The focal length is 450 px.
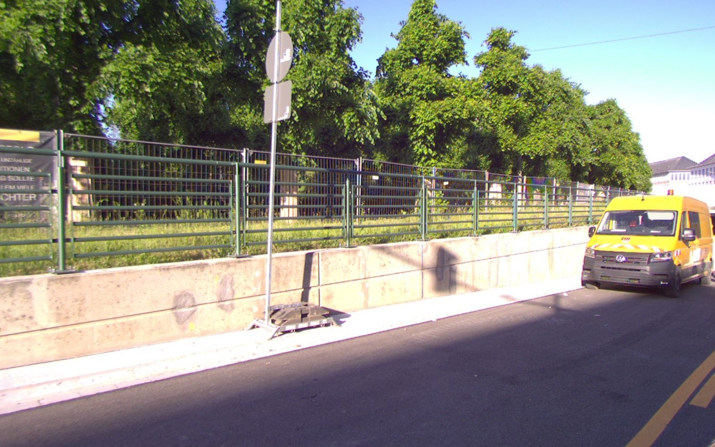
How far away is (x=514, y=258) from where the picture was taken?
1106cm

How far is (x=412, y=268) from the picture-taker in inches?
327

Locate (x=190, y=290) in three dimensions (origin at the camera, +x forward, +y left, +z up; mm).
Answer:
(5381, 1988, -762)

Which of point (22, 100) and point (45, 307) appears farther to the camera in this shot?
point (22, 100)

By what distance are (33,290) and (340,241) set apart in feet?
15.8

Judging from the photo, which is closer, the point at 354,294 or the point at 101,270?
the point at 101,270

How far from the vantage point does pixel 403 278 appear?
8116 millimetres

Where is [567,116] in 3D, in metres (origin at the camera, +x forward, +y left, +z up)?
(29.70, -13.64, 6.70)

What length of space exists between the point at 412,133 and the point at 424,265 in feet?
40.4

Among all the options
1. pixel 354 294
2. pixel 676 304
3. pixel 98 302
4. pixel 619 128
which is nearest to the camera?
pixel 98 302

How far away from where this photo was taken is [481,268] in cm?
994

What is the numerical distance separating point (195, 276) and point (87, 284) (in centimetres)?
116

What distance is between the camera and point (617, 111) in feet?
133

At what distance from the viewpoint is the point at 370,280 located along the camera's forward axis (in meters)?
7.49

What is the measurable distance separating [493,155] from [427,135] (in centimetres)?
743

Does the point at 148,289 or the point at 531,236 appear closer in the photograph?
the point at 148,289

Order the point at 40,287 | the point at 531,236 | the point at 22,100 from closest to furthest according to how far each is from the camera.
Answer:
the point at 40,287
the point at 531,236
the point at 22,100

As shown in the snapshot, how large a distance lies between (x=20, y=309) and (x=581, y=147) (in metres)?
30.7

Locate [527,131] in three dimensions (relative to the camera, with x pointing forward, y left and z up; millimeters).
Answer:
(26433, -9858, 5097)

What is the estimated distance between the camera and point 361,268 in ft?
24.1

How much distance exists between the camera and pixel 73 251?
5.65 meters

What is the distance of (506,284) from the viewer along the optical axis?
10718mm

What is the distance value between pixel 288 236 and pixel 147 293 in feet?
10.2
